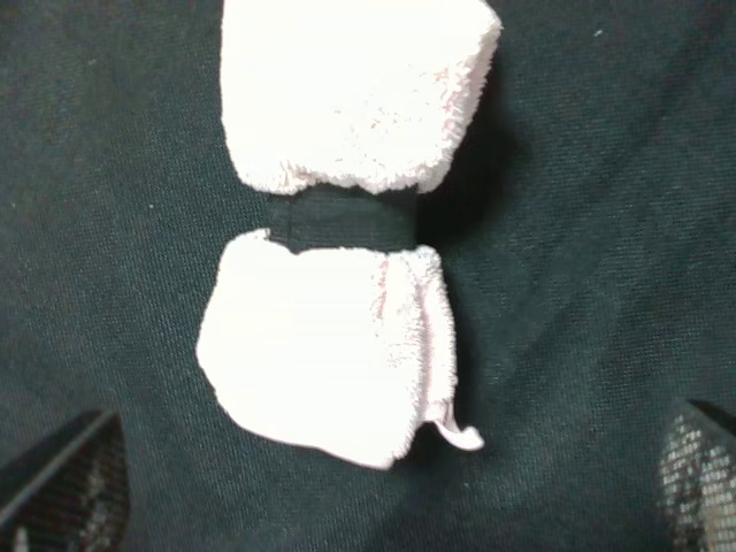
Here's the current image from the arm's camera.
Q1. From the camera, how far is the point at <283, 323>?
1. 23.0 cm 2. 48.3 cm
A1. 1

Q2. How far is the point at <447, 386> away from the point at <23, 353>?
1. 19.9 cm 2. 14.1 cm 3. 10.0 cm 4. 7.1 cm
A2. 1

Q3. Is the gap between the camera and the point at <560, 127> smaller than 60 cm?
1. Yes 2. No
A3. 1

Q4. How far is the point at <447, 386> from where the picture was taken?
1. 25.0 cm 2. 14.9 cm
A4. 1

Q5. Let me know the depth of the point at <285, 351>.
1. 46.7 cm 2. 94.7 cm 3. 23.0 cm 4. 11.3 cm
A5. 3

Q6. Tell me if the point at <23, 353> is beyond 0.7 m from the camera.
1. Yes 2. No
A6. 2

